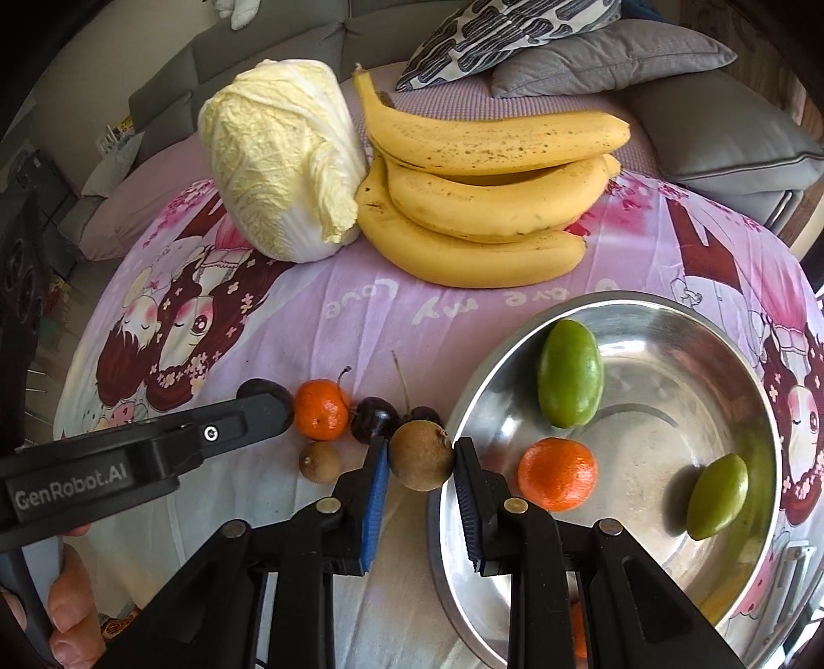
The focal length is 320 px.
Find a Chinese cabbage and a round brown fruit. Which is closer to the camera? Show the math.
Chinese cabbage: at (278, 154), depth ≈ 13.4 cm
Round brown fruit: at (421, 453), depth ≈ 11.0 cm
Depths: 11.0 < 13.4
Closer: round brown fruit
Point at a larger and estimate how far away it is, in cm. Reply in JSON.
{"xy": [569, 381], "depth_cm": 14.4}
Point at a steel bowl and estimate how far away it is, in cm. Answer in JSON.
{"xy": [669, 307], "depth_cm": 14.8}
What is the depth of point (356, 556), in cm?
6.4
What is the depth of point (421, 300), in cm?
21.7
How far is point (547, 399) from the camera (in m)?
0.154
